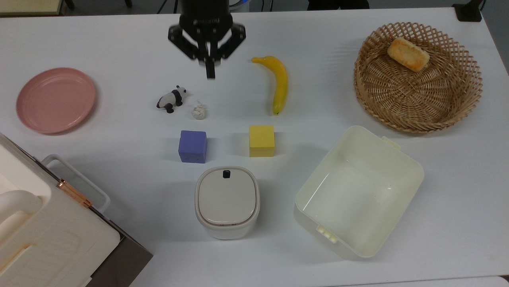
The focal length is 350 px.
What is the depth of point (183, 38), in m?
0.584
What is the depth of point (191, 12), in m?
0.514
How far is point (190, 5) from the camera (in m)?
0.506
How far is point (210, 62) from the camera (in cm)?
60.8
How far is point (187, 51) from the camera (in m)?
0.586
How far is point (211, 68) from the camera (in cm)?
61.8
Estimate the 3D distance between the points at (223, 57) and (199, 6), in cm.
11.3
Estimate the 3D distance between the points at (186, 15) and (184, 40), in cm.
6.3
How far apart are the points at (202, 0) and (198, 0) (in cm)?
0.6
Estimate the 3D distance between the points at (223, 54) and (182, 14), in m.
0.092
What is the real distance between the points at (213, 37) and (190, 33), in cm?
3.6
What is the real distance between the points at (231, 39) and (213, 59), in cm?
4.6
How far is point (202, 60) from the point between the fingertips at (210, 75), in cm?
4.5
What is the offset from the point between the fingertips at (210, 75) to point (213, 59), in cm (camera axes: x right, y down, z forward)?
1.0, -1.9, -4.1
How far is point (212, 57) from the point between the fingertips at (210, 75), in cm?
5.0
